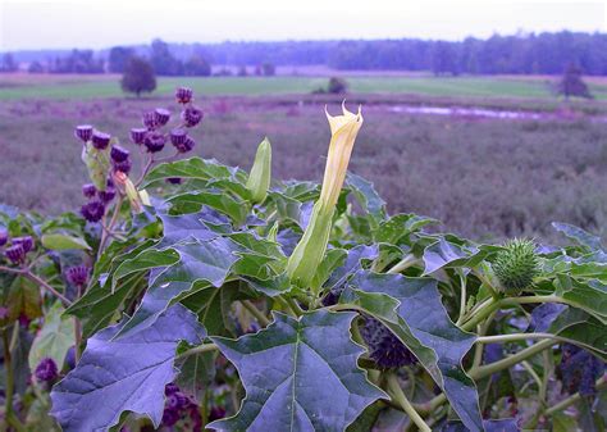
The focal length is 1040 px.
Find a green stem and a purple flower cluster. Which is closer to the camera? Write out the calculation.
Green stem: pixel (405, 403), depth ≈ 47.4 cm
Purple flower cluster: pixel (181, 409), depth ≈ 65.9 cm
Comparison: 47.4 < 65.9
Answer: green stem
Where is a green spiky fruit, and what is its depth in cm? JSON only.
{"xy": [516, 265], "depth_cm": 47.3}
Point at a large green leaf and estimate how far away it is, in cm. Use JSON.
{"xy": [427, 335], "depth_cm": 43.1}
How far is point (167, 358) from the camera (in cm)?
43.8
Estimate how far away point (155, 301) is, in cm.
41.8
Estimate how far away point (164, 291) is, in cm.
42.0
